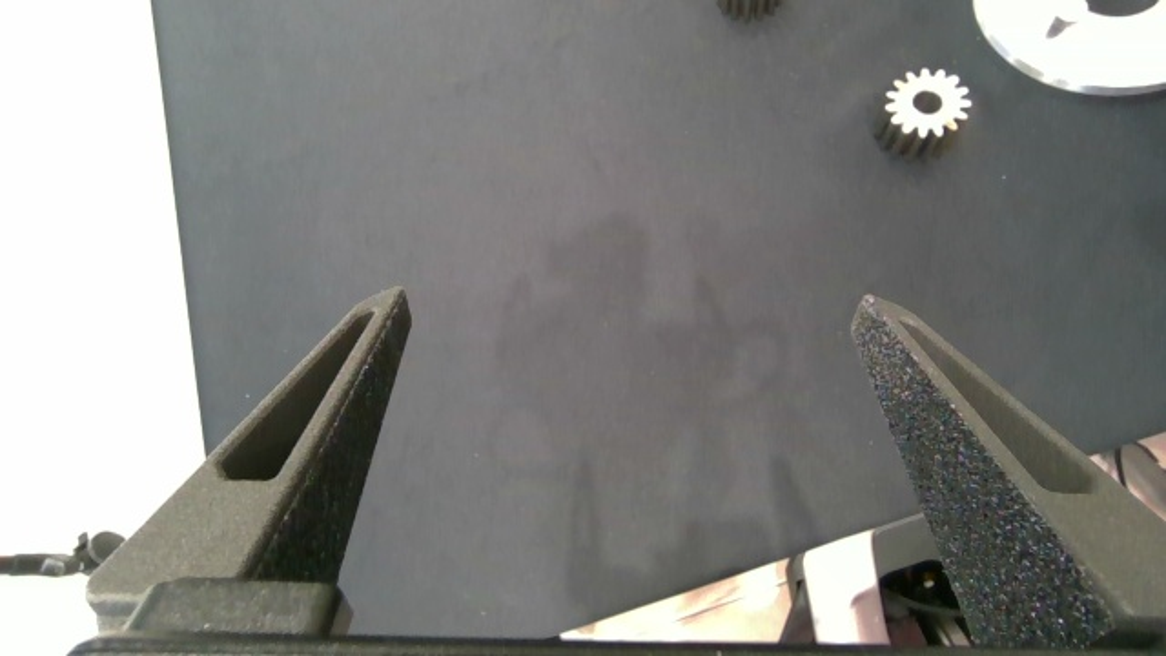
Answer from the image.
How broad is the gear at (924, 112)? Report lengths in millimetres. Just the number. 37
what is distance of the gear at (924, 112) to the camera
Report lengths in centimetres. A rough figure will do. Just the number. 32
